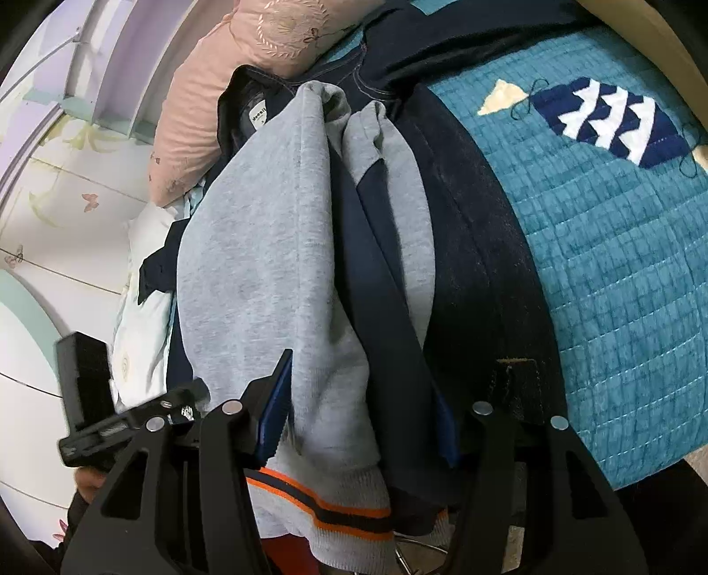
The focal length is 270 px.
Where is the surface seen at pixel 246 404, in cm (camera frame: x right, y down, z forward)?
(-3.6, 3.8, 7.9)

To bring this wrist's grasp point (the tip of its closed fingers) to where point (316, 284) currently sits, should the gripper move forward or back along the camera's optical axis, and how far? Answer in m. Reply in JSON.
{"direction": "back", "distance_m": 0.028}

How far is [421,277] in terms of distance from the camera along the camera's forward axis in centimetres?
12.6

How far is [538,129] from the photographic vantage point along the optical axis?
4.13 inches

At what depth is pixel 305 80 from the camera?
1.078 feet

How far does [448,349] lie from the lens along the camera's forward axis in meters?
0.11

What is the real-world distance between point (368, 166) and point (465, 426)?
0.13 metres

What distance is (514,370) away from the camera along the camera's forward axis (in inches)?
3.63

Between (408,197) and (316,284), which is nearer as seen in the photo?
(316,284)

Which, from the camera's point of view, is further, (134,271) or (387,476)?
(134,271)

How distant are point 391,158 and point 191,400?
22.6 centimetres

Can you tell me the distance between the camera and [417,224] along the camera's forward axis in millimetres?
132

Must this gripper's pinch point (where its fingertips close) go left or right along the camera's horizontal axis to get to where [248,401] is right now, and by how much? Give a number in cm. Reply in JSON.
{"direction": "left", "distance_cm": 3.6}

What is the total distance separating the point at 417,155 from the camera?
0.15 m

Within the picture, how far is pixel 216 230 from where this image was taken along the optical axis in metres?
0.16

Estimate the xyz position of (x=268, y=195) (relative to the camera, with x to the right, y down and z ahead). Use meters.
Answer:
(-0.044, -0.048, 0.130)

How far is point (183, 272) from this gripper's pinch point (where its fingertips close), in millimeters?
146

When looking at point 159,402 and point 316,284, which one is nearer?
point 316,284

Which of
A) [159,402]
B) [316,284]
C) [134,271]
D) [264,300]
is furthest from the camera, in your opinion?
[134,271]

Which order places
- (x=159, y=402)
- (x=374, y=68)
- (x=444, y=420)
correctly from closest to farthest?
(x=444, y=420) < (x=159, y=402) < (x=374, y=68)

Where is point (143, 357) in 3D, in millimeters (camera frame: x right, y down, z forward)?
(-499, 163, 489)

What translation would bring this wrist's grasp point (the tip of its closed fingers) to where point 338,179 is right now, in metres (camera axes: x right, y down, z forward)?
(-0.009, -0.091, 0.001)

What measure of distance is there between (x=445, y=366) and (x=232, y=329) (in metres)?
0.11

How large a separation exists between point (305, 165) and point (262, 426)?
0.10 metres

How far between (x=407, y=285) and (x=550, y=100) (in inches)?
5.59

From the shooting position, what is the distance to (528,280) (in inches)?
3.77
